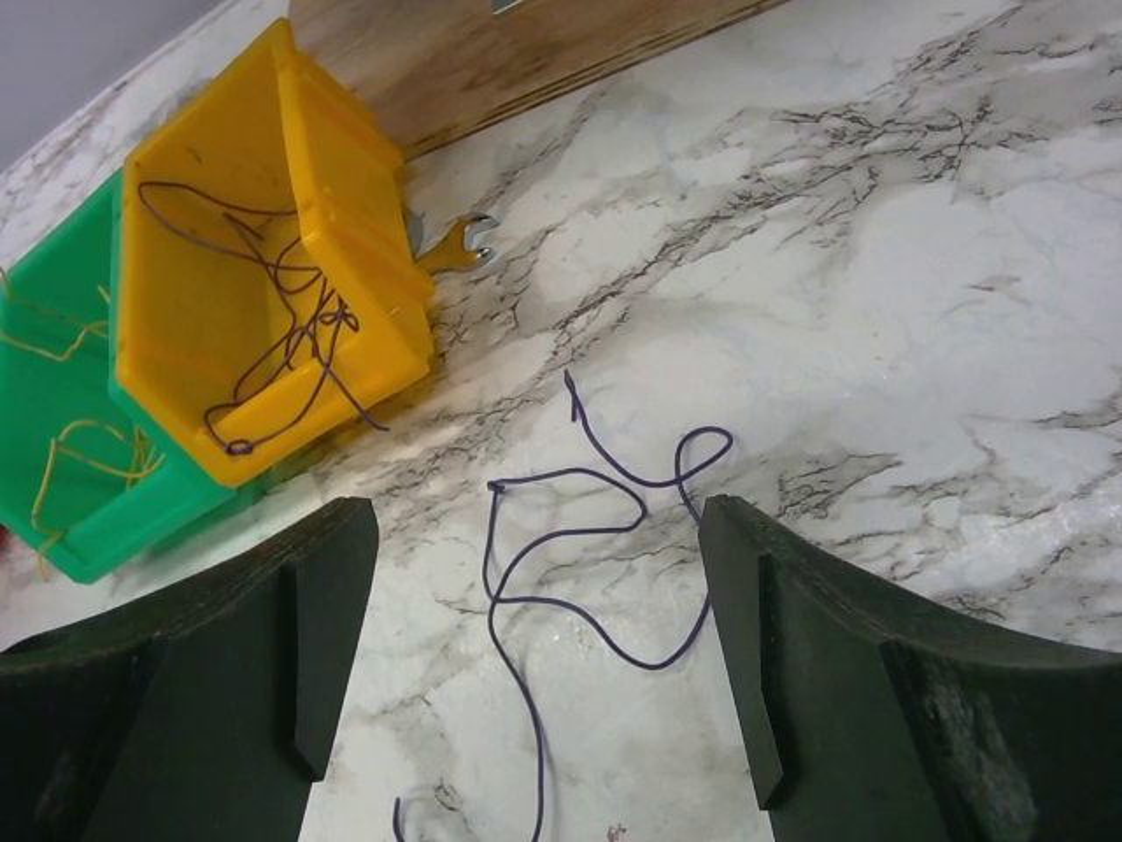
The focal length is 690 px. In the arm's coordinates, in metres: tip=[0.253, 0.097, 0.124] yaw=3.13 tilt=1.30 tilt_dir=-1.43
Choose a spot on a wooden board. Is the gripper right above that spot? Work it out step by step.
Wooden board: at (442, 69)
Where the gripper would land: (697, 587)
Offset right in the image ≈ -0.112 m
Offset up in the image ≈ 0.286 m
Image right, in the arm's axes = (cos(yaw), sin(yaw)) = (cos(3.13), sin(3.13)) = (-1.000, 0.012)
Image up, in the arm's axes = (-sin(yaw), cos(yaw)) = (-0.012, -1.000)
Move = offset right × image right + offset up × image up = -0.112 × (-1.000, 0.012) + 0.286 × (-0.012, -1.000) = (0.109, -0.287) m
Goal = tip + move = (0.253, 0.097) + (0.109, -0.287) = (0.362, -0.190) m
Distance to move = √(0.109² + (-0.287)²) = 0.307 m
Lined up (within 0.02 m)? 0.307 ≥ 0.02, so no
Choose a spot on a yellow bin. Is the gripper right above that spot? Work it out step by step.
Yellow bin: at (312, 139)
Where the gripper would land: (697, 587)
Offset right in the image ≈ -0.120 m
Offset up in the image ≈ 0.180 m
Image right, in the arm's axes = (cos(yaw), sin(yaw)) = (cos(3.13), sin(3.13)) = (-1.000, 0.012)
Image up, in the arm's axes = (-sin(yaw), cos(yaw)) = (-0.012, -1.000)
Move = offset right × image right + offset up × image up = -0.120 × (-1.000, 0.012) + 0.180 × (-0.012, -1.000) = (0.118, -0.181) m
Goal = tip + move = (0.253, 0.097) + (0.118, -0.181) = (0.371, -0.084) m
Distance to move = √(0.118² + (-0.181)²) = 0.216 m
Lined up (within 0.02 m)? 0.216 ≥ 0.02, so no
